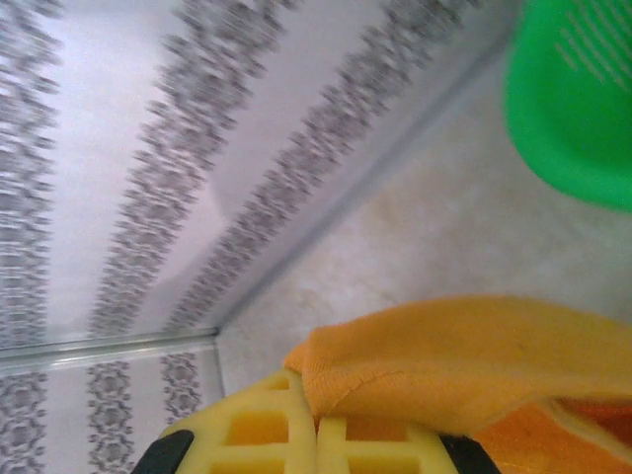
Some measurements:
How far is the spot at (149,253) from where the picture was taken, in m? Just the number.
0.506
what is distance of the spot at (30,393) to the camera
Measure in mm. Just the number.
662
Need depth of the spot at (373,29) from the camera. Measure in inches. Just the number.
11.6
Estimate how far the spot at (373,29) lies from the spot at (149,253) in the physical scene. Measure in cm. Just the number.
38.0
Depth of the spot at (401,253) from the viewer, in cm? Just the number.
40.2
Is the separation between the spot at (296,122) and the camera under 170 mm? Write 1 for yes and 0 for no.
0
